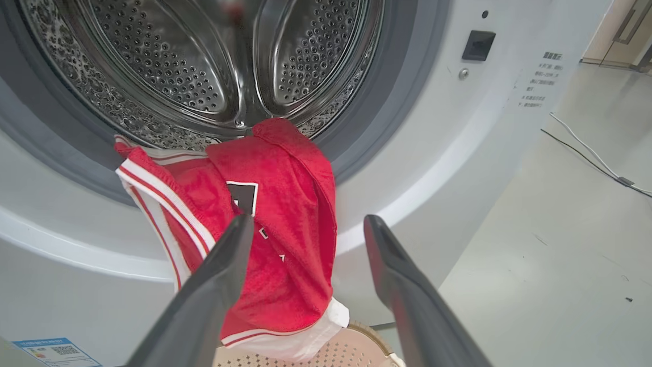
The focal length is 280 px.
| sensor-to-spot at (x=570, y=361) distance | 49.1 centimetres. |
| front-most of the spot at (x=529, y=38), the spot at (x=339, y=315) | The spot at (x=529, y=38). |
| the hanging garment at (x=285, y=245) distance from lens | 25.0 centimetres. |
